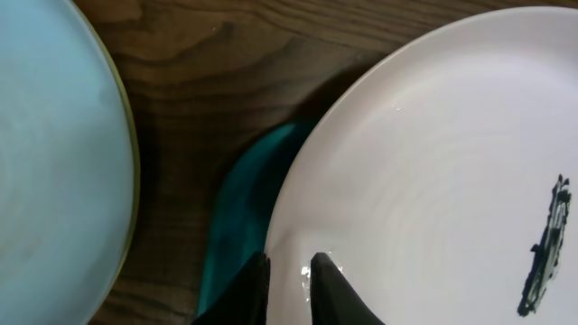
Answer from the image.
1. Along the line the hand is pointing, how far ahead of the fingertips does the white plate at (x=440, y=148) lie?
38mm
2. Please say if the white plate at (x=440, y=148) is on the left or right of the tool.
right
